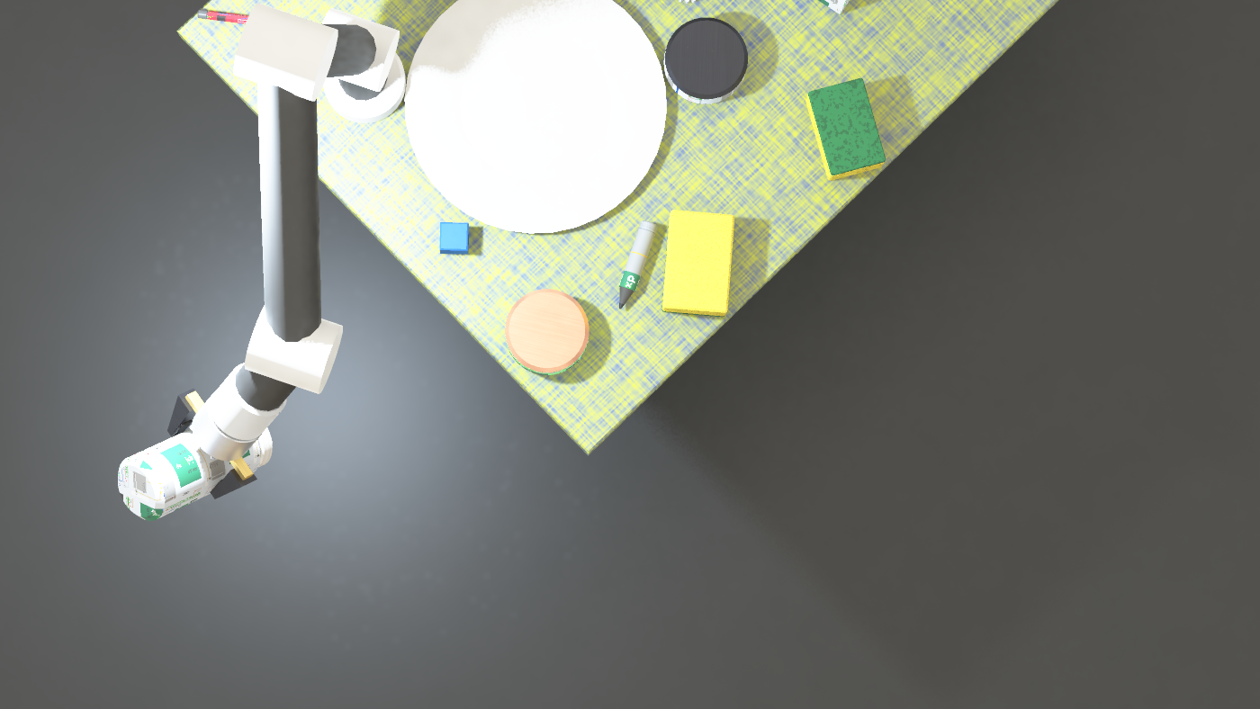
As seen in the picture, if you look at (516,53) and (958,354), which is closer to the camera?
(516,53)

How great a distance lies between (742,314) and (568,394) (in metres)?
0.679

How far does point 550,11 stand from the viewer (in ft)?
10.276

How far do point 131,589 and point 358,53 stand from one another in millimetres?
1097

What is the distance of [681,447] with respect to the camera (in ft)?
12.210

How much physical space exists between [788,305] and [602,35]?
0.706 metres

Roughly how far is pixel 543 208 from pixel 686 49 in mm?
217

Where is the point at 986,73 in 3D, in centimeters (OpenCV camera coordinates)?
(44.3, -34.9, 378.3)

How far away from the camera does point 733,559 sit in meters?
3.708

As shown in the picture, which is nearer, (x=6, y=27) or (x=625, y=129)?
(x=625, y=129)

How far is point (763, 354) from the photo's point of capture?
3.737 m

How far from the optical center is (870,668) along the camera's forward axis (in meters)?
3.698

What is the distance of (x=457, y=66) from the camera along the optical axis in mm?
3126

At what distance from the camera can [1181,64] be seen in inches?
149.27

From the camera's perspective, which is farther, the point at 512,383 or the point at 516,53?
the point at 512,383

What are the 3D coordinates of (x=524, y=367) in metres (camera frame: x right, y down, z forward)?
(-0.107, 0.013, 3.086)

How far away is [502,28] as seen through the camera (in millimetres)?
3132
